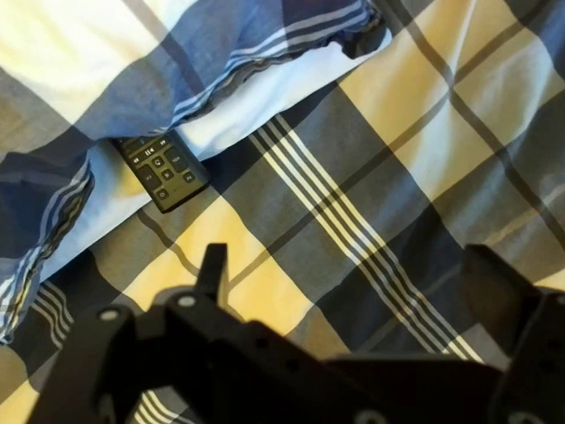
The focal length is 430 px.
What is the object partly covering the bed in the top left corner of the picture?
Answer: A plaid pillow
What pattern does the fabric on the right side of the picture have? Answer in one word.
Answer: Plaid
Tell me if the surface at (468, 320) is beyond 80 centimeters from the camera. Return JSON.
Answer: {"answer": false}
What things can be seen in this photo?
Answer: A dark remote control, a plaid pillow and a plaid bedspread are in view, along with the black gripper.
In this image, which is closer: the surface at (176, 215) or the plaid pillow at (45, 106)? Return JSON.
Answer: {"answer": "plaid pillow at (45, 106)"}
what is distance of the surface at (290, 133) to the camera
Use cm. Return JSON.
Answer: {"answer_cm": 41.4}
